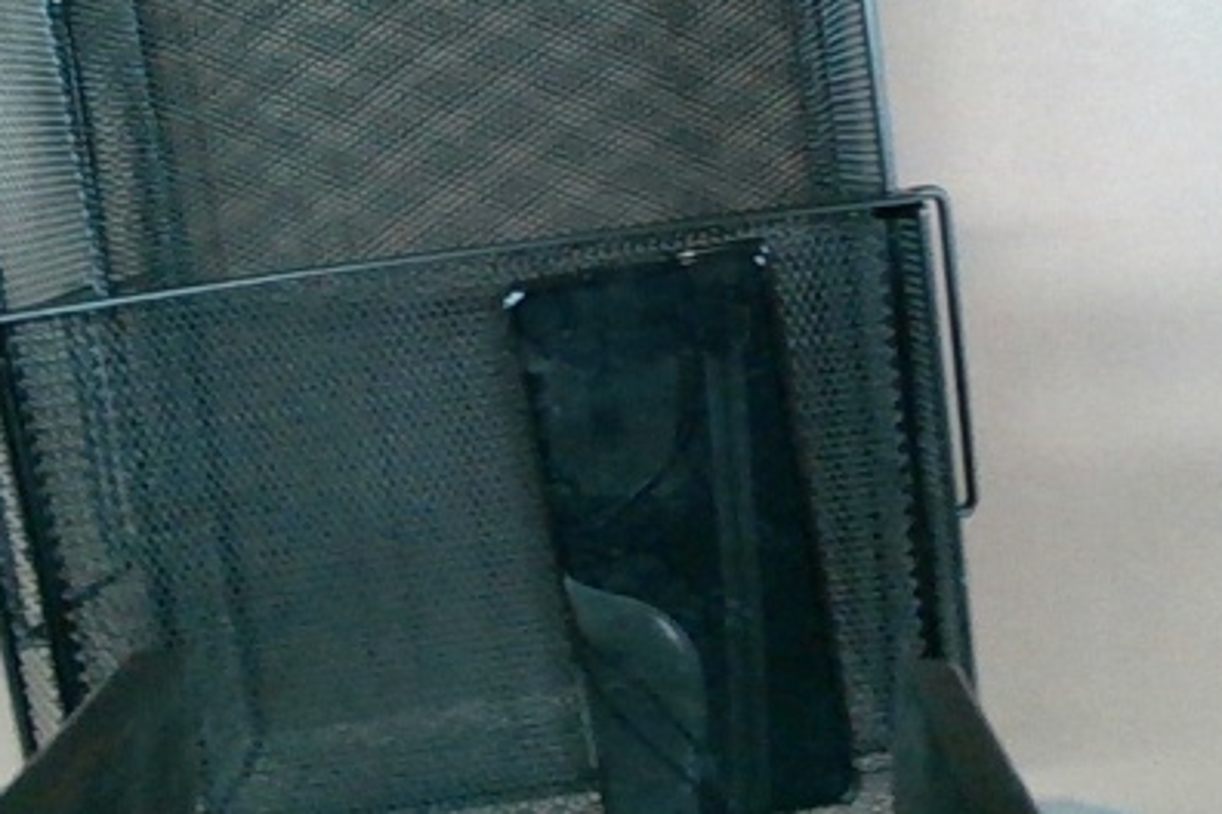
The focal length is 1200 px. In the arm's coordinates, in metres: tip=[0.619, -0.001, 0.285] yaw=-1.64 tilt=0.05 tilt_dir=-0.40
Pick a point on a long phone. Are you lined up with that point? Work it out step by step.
Long phone: pixel (677, 578)
Where the gripper would land: (577, 448)
Gap right in the picture ≈ 0.026 m
Gap up in the picture ≈ -0.035 m
Picture right, in the arm's axes = (cos(yaw), sin(yaw)) = (cos(-1.64), sin(-1.64)) = (-0.069, -0.998)
Picture up, in the arm's axes = (-sin(yaw), cos(yaw)) = (0.998, -0.069)
Move = gap right × picture right + gap up × picture up = 0.026 × (-0.069, -0.998) + (-0.035) × (0.998, -0.069) = (-0.037, -0.024) m
Goal = tip + move = (0.619, -0.001) + (-0.037, -0.024) = (0.582, -0.025) m
Distance to move = √((-0.037)² + (-0.024)²) = 0.044 m
Lined up (within 0.02 m)? 0.044 ≥ 0.02, so no
